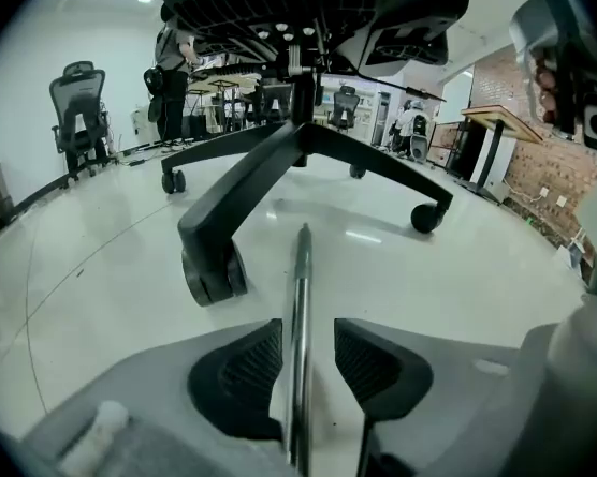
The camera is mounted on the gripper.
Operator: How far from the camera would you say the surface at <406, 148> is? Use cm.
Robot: About 233.5 cm from the camera.
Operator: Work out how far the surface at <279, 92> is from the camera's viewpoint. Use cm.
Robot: It's roughly 197.0 cm from the lens.
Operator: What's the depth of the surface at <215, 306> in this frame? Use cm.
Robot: It's 15.7 cm away.
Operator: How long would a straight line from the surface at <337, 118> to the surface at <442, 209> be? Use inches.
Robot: The distance is about 133.9 in.
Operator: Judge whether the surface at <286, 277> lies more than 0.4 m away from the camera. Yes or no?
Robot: No.
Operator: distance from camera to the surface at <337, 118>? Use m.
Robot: It's roughly 2.722 m from the lens.
